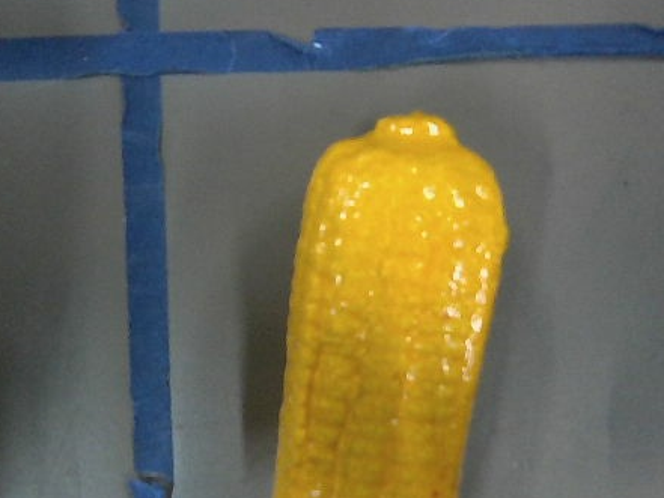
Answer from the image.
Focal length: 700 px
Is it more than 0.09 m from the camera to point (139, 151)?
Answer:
Yes
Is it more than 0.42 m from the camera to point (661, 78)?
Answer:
No
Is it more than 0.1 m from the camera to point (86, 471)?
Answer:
Yes
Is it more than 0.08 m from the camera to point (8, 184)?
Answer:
Yes
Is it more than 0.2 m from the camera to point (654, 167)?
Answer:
No
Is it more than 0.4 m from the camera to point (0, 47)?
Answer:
No
